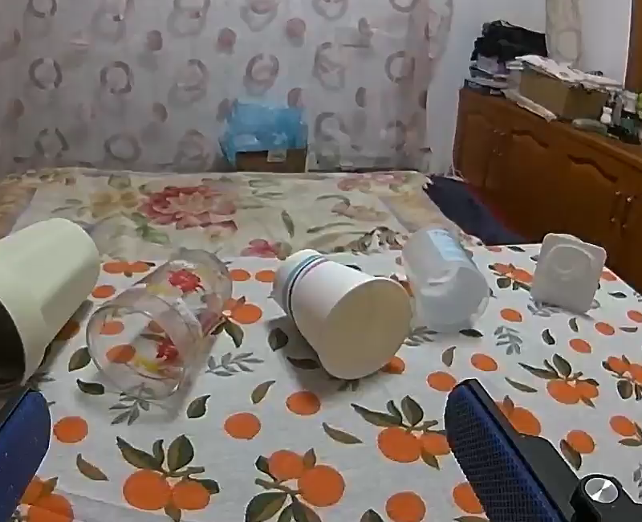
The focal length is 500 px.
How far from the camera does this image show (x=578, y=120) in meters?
1.657

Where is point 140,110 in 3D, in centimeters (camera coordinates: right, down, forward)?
(-77.9, -66.2, 198.6)

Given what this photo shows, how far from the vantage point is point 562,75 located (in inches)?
66.56

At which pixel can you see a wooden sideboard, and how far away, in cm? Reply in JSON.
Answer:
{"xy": [611, 185], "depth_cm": 143.6}

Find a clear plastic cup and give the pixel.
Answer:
(447, 277)

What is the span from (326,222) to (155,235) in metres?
0.420

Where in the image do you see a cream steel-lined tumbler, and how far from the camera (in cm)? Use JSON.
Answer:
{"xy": [10, 301], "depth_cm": 23.1}

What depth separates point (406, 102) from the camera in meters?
2.229

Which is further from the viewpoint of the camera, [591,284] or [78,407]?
[591,284]

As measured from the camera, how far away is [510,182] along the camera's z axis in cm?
200.3

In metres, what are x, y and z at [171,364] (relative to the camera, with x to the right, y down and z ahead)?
(-0.096, 0.068, 0.308)

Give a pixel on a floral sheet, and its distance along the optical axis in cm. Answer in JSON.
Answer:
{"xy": [202, 201], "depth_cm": 130.4}

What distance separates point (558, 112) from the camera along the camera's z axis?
1.697m

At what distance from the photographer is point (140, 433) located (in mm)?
256

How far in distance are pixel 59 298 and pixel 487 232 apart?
1161 millimetres

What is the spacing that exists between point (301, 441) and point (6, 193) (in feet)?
4.029

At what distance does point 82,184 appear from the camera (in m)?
1.290

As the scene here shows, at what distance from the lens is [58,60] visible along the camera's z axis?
1.778 meters

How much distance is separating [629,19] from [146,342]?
2227 millimetres

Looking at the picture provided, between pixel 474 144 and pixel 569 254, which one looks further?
pixel 474 144

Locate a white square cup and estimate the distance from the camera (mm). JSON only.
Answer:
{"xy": [567, 273], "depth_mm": 412}

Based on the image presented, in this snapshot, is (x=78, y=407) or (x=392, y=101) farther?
(x=392, y=101)

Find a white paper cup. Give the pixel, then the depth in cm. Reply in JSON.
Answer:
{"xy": [347, 314], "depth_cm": 29.4}
